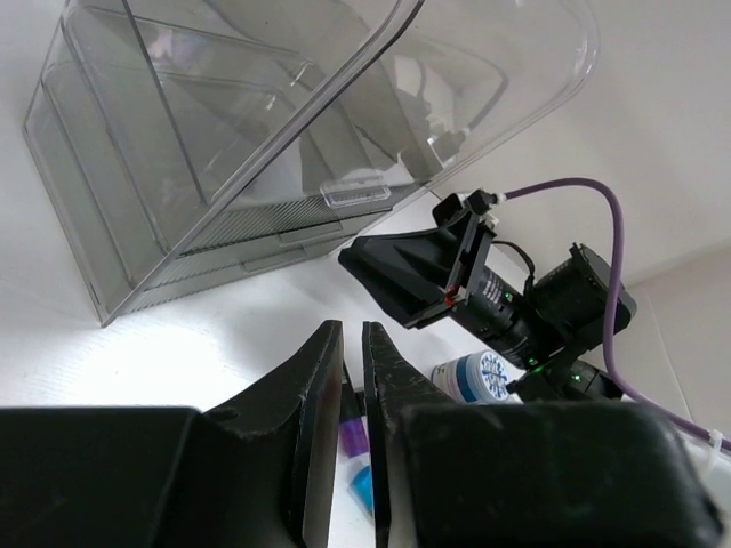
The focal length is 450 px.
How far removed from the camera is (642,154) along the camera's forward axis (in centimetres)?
70.1

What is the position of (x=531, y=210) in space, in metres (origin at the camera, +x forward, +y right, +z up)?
(0.819, 0.299, 0.128)

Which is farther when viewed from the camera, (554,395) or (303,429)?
(554,395)

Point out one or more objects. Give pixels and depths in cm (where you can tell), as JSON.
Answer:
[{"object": "organizer", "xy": [229, 137]}, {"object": "roll", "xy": [479, 373], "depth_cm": 48.0}]

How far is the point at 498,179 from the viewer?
764 millimetres

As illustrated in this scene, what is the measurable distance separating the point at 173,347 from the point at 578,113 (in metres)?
0.63

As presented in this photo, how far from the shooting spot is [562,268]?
36.4 cm

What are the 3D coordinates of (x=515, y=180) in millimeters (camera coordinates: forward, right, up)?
(761, 251, 170)

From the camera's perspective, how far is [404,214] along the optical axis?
63.3 cm

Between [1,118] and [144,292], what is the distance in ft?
0.57

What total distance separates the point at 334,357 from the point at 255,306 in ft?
0.94

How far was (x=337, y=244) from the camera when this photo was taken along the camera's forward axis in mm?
460

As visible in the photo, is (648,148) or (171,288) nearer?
(171,288)

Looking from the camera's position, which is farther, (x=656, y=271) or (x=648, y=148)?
(x=656, y=271)

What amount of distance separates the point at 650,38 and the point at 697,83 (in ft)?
0.35

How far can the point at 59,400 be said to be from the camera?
10.67 inches

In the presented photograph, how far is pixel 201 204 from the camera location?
0.22 m

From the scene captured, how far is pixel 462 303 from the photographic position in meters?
0.34
